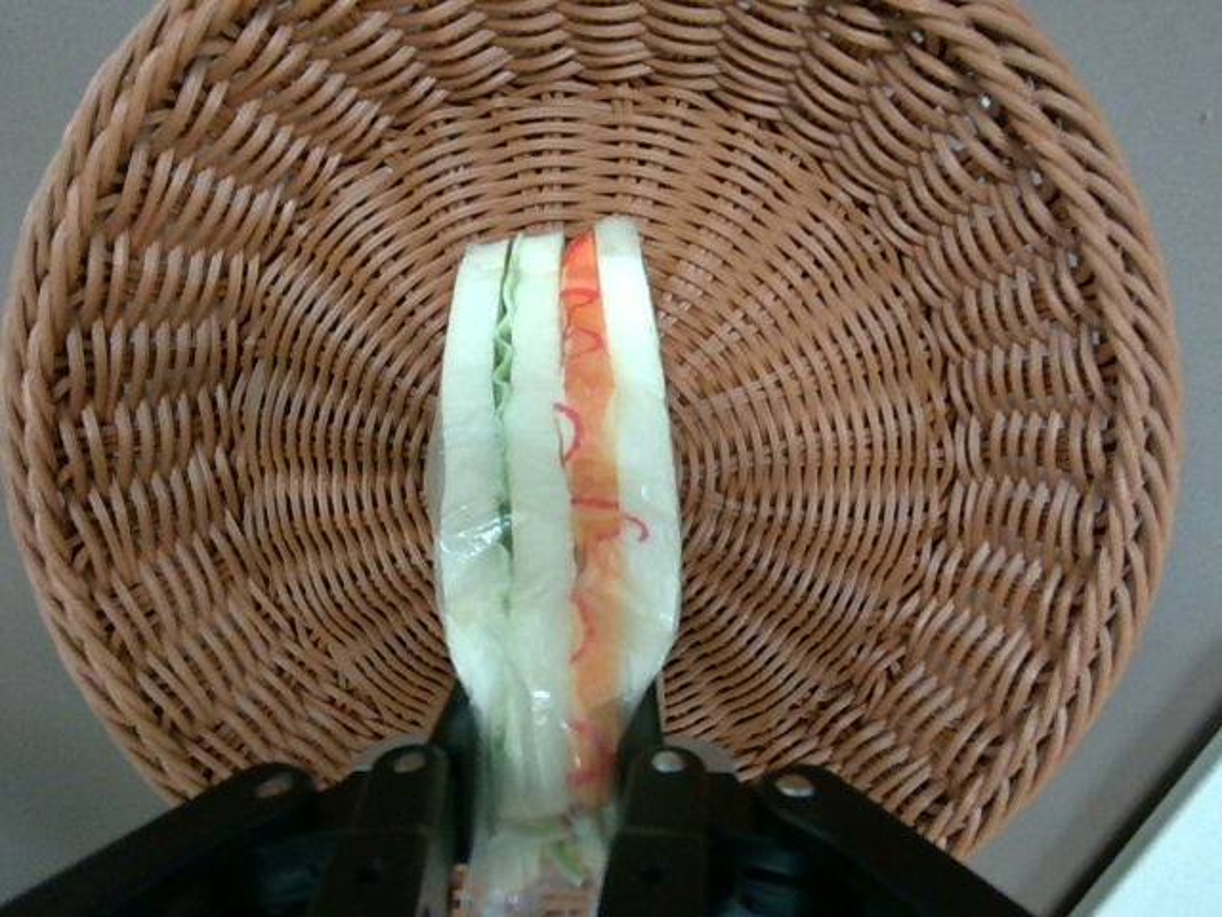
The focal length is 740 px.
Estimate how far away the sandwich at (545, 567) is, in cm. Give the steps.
Physical size ≈ 4.6 cm
Edges: (436, 567), (680, 567)
Size in the image = 680 - 436 = 244 px
Distance = focal length · physical size / size in the image = 740 · 4.6 / 244 = 14.0 cm
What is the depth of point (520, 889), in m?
0.126
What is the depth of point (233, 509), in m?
0.232
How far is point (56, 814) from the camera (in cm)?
27.2
